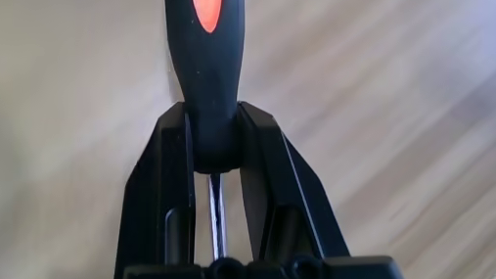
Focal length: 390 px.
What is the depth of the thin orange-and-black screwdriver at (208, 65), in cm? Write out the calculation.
Physical size ≈ 2.1 cm
Edge pixels: (174, 68), (240, 64)
Size in pixels = √((240 - 174)² + (68 - 64)²) = 66 px
Depth = focal length × physical size / size in pixels = 390 × 2.1 / 66 = 12.4 cm
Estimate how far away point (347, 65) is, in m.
0.156
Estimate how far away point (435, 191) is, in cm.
14.3
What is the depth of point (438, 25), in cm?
15.7
